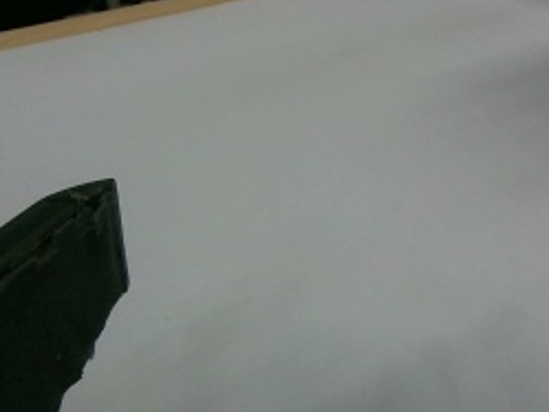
Need depth of point (536, 56) from the camera. (in millimetres) -> 316 mm.
Work out how far point (417, 38) is from the camera's viewpoint. (in millimetres) -> Approximately 345 mm.
For this image, determine the depth of point (265, 170). (in millimetres) -> Estimated at 242 mm.
Could you check if point (239, 250) is closer to the camera than 100 mm? -> no
